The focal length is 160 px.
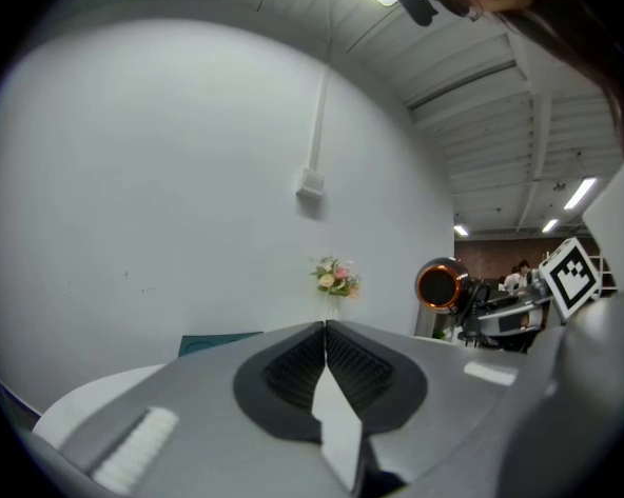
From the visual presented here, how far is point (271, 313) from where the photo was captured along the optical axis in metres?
0.48

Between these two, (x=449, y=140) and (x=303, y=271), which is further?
(x=449, y=140)

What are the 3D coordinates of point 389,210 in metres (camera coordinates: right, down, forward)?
(0.407, -0.205, 0.770)

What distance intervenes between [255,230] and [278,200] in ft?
0.40

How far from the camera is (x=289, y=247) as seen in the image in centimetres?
51.0

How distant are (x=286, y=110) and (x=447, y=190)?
1.81m

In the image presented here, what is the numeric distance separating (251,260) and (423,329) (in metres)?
1.14

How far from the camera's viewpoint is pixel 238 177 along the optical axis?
430 millimetres

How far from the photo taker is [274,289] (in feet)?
1.59

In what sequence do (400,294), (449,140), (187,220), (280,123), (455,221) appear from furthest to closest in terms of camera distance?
(455,221) > (449,140) > (400,294) > (280,123) > (187,220)

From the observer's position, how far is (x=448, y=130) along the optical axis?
1119 mm

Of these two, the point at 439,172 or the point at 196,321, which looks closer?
the point at 196,321

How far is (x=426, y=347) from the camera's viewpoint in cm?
6.3

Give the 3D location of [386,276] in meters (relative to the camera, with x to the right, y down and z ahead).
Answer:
(0.374, 0.140, 0.749)

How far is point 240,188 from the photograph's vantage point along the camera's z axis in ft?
1.43

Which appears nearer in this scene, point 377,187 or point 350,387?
point 350,387

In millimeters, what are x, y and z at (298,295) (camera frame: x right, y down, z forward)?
(-45, 156, 523)

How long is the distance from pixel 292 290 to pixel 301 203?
29.3 centimetres

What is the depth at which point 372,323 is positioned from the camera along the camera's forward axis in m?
0.70

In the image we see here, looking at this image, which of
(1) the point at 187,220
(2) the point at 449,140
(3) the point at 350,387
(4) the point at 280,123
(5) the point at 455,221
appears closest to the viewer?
(3) the point at 350,387

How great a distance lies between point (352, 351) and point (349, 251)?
56.9cm

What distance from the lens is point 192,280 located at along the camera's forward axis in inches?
14.62

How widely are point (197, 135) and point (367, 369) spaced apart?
626 mm
